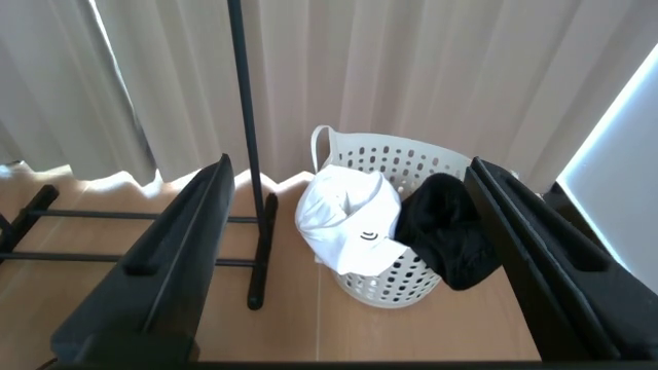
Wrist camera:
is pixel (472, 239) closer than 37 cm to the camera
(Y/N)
N
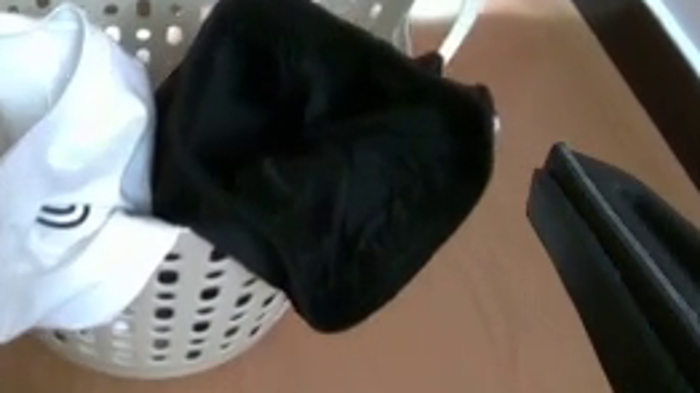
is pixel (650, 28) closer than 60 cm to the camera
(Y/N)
N
